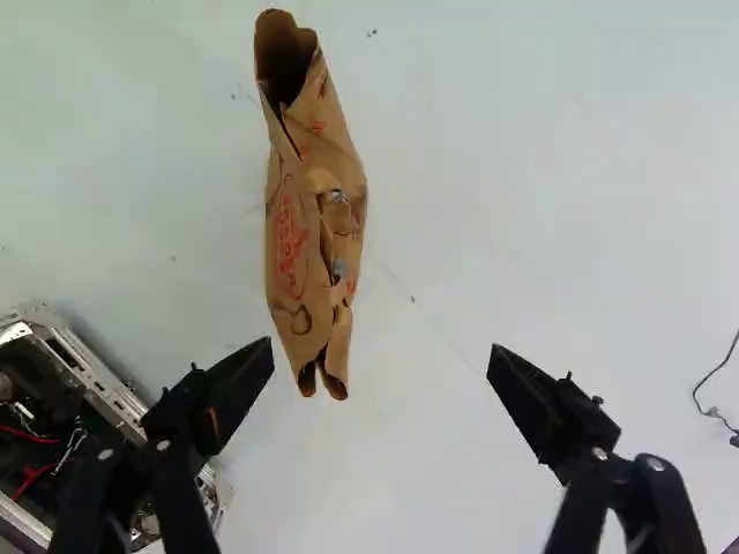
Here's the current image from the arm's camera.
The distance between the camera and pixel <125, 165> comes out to 0.500 metres.
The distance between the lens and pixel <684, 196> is 0.716 metres.
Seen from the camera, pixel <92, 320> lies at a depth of 0.549 metres.
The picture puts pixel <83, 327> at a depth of 0.548 metres.
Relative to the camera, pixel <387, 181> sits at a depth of 0.586 metres.
